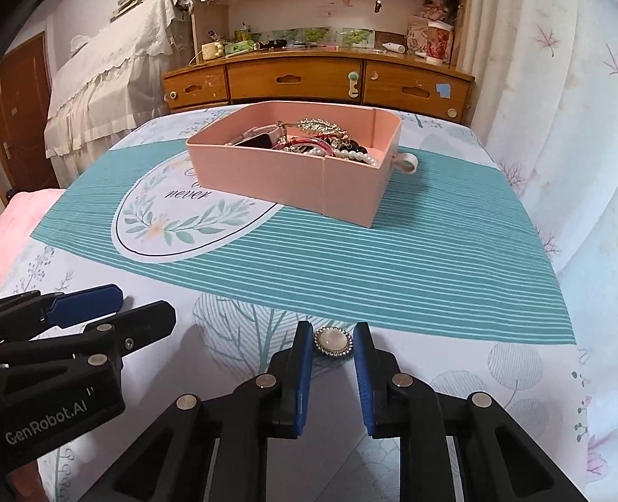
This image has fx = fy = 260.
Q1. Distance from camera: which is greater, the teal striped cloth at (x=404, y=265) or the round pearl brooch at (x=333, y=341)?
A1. teal striped cloth

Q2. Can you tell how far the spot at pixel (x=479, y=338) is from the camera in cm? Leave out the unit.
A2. 12.1

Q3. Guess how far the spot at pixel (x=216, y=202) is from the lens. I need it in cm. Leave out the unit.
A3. 21.3

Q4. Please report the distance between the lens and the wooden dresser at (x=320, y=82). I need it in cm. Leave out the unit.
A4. 74.8

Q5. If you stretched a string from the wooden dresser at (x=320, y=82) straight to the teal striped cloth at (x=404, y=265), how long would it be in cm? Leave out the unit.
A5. 82.4

